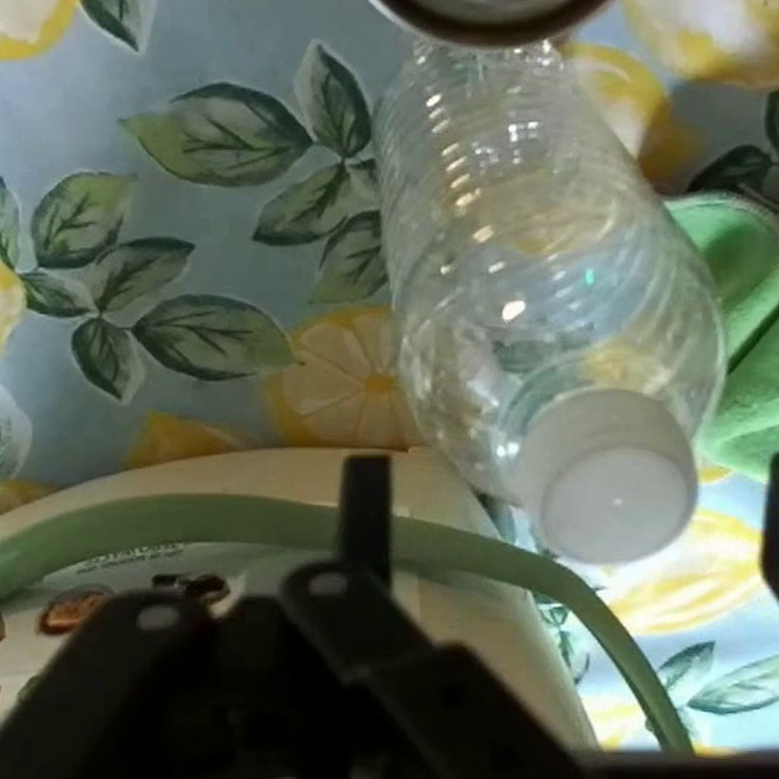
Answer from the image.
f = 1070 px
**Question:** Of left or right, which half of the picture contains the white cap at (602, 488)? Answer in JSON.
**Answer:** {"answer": "right"}

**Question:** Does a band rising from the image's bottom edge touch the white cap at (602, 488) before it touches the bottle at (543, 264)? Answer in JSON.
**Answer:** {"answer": "yes"}

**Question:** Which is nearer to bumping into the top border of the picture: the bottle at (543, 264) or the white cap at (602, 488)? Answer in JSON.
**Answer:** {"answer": "the bottle"}

